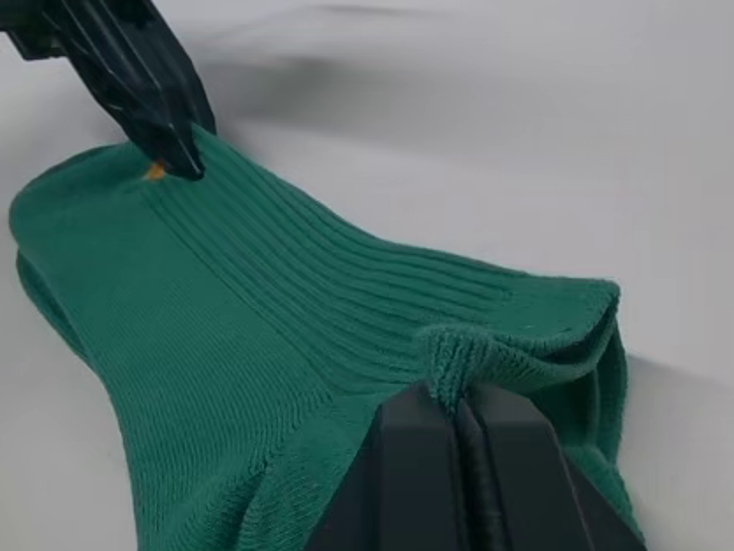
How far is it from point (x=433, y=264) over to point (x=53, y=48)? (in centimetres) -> 17.1cm.
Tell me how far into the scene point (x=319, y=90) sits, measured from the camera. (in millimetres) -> 283mm.
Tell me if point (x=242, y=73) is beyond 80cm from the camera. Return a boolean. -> False
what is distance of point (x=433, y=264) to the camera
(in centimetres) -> 17.1cm.
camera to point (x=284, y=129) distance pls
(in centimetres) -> 26.7cm.
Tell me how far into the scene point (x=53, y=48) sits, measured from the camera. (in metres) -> 0.253m.
